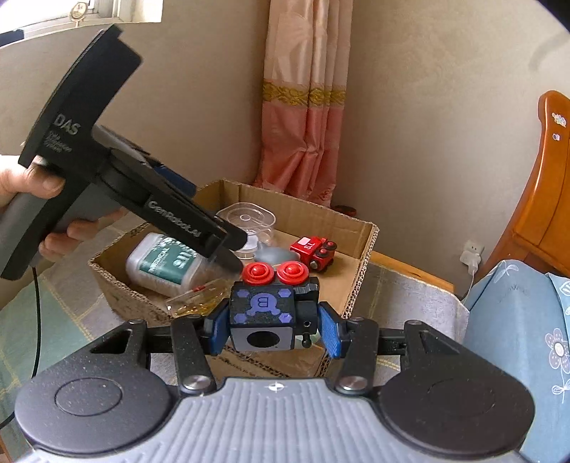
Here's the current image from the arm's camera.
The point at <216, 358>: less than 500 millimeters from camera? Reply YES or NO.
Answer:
YES.
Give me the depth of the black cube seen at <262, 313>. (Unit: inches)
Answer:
4.6 inches.
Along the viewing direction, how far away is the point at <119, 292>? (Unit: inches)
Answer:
8.6 inches.
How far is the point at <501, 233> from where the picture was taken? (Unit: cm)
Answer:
75.9 centimeters.
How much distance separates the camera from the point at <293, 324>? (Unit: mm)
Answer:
114 millimeters.
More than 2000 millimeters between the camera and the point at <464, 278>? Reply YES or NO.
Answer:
NO.
